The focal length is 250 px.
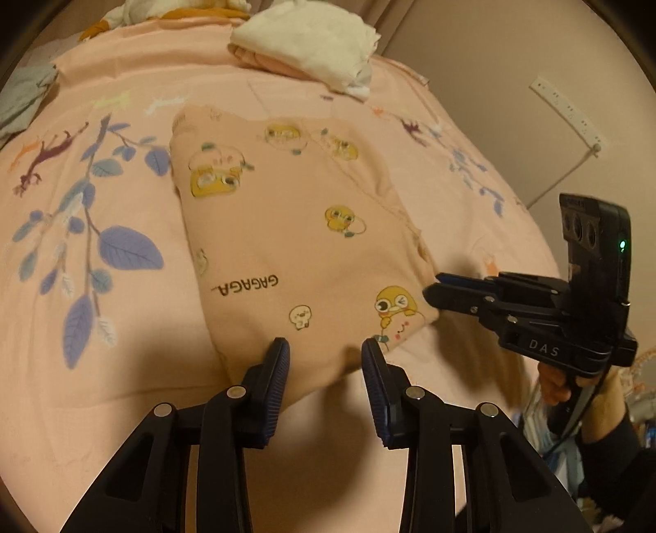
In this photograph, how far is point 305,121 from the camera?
0.217m

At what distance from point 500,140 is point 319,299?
110.6 cm

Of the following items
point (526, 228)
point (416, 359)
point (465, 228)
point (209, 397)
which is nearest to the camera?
point (209, 397)

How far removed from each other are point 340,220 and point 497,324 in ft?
0.411

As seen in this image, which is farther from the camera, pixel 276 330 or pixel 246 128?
pixel 246 128

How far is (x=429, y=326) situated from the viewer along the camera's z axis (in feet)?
0.587

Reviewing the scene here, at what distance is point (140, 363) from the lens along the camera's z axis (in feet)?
0.319

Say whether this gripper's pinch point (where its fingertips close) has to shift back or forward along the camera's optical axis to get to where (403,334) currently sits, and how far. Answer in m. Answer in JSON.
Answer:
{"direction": "forward", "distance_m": 0.023}

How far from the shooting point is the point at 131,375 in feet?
0.300

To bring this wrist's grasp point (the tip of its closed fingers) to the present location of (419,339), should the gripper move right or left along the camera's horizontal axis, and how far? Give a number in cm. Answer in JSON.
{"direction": "right", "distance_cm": 6.7}

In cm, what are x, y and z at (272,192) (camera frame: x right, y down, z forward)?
(-3.6, -5.9, 15.7)

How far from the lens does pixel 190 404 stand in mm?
100

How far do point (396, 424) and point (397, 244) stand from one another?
0.442ft

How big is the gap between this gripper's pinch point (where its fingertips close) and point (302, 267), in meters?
0.047

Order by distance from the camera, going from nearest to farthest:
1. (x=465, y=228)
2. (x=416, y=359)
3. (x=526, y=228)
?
(x=416, y=359) < (x=465, y=228) < (x=526, y=228)

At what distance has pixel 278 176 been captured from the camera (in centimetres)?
16.7

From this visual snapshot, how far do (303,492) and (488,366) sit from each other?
18.7 centimetres

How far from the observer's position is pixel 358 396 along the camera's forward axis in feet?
0.437

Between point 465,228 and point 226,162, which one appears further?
point 465,228

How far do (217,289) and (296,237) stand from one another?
56mm

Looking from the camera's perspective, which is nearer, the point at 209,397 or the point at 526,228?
the point at 209,397

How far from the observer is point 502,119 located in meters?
0.693

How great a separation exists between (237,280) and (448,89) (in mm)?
1313

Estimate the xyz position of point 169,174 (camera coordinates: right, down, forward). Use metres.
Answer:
(-0.126, -0.085, 0.160)

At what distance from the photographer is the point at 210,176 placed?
0.143m

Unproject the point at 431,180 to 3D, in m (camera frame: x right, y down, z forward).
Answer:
(0.152, -0.145, 0.322)

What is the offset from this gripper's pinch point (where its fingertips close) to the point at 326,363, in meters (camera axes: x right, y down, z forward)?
(0.000, 0.009, -0.002)
